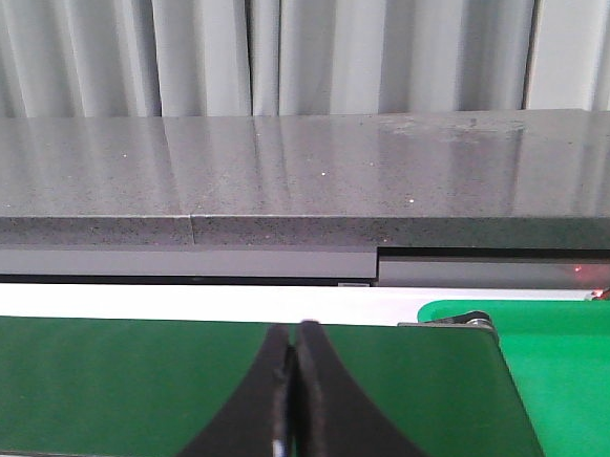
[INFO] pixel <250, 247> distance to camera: 62.8 centimetres
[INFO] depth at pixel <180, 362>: 39.4 centimetres
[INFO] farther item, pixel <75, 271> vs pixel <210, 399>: pixel <75, 271>
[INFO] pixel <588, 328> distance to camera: 52.4 centimetres
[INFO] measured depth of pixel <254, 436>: 7.1 centimetres
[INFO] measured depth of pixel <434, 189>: 67.4 centimetres
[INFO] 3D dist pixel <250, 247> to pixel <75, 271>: 23.0 centimetres
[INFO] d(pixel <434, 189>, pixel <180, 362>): 41.2 centimetres
